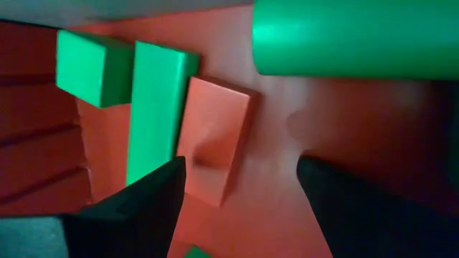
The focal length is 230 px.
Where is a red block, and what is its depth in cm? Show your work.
Position in the image: (216, 140)
Endpoints: (188, 194), (226, 83)
Apparent size = √((226 - 188)² + (194 - 83)²) = 117 px
True size ≈ 6.0 cm
Distance from the camera = focal length × true size / apparent size = 230 × 6.0 / 117 = 11.8 cm
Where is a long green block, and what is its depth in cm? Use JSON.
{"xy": [154, 107], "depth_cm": 11.7}
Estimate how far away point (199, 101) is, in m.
0.11
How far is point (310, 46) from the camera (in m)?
0.08
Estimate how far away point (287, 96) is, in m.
0.11
